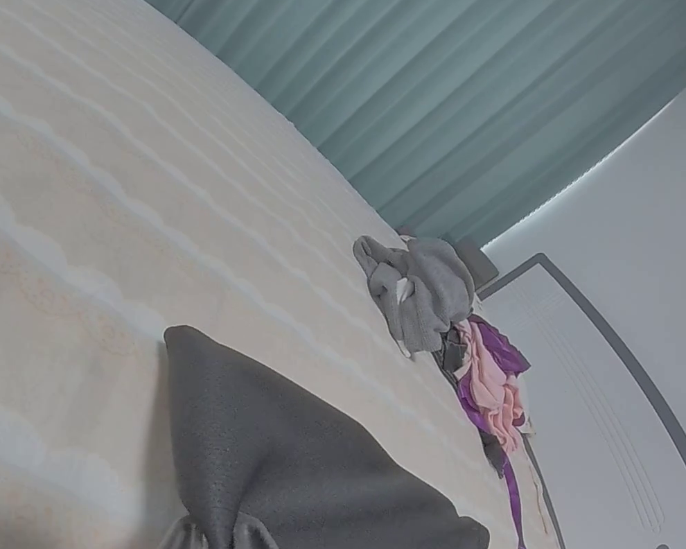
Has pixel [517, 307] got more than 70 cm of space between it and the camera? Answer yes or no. Yes.
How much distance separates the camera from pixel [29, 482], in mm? 60 mm.
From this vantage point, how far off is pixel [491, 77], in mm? 1476 mm.
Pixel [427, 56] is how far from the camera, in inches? 55.8 in.
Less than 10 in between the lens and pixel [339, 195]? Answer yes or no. No.
